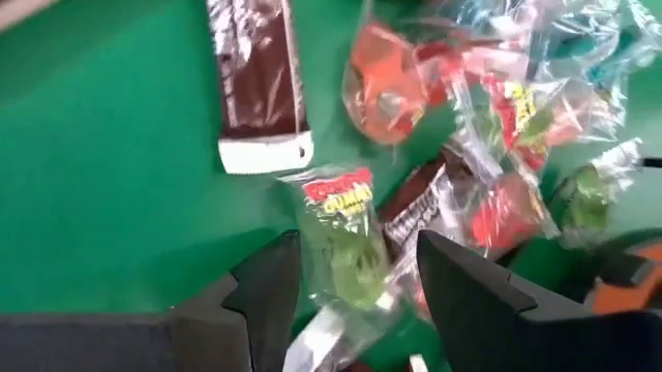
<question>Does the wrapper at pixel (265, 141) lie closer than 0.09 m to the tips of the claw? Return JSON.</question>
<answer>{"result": true}</answer>
